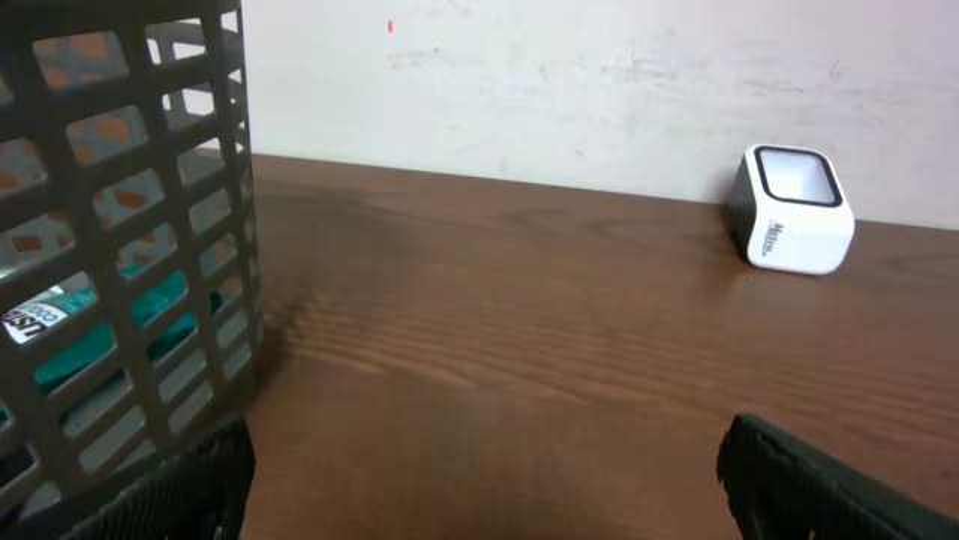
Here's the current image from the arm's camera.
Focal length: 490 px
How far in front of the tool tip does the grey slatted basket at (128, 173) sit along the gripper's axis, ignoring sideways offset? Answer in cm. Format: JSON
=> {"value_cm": 9.0}
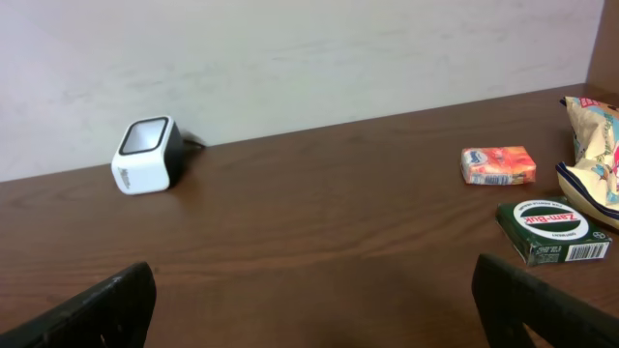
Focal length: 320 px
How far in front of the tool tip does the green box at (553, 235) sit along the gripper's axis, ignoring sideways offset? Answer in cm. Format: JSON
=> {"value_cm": 16.2}
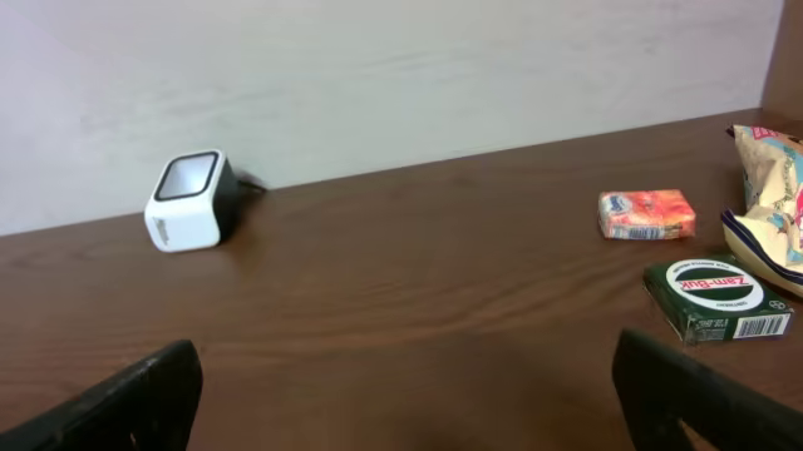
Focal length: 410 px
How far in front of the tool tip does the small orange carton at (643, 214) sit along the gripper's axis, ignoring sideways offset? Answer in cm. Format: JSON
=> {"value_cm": 28.5}
